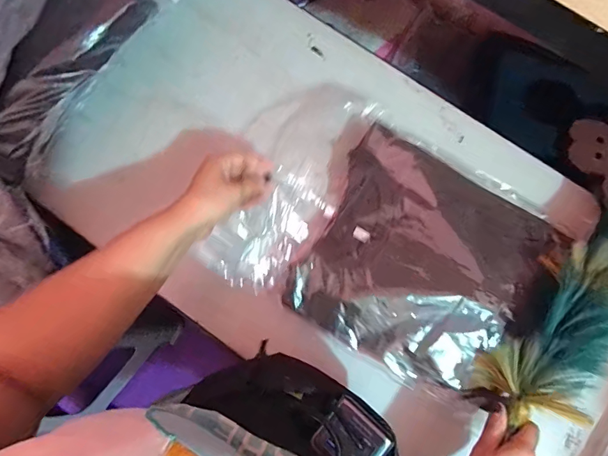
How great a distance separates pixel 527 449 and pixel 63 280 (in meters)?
0.457

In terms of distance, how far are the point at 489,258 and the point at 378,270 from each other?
13.5cm

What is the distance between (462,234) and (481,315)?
0.098 m

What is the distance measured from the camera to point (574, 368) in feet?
1.391

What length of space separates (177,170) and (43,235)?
0.177 metres

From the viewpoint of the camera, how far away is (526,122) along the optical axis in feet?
2.864

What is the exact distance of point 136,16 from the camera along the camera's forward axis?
0.511 metres

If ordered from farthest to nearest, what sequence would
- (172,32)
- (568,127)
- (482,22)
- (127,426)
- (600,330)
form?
(482,22)
(568,127)
(172,32)
(600,330)
(127,426)

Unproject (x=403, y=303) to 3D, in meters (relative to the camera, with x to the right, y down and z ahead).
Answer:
(0.118, 0.088, 0.498)

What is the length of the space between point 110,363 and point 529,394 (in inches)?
37.03

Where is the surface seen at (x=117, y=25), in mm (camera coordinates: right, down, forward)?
(-210, -229, 503)

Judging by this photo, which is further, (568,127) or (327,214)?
(568,127)

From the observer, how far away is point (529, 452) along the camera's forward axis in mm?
409

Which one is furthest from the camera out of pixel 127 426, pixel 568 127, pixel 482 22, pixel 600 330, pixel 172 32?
pixel 482 22

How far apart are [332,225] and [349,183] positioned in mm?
59

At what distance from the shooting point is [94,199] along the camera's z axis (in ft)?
1.886

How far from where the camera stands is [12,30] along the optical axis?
46.7cm

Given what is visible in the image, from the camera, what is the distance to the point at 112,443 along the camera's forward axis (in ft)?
0.737

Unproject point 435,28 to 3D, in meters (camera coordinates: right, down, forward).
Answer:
(0.290, -0.438, 0.923)

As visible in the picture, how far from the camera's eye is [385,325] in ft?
1.632

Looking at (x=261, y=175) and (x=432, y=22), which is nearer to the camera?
(x=261, y=175)

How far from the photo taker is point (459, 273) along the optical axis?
495mm
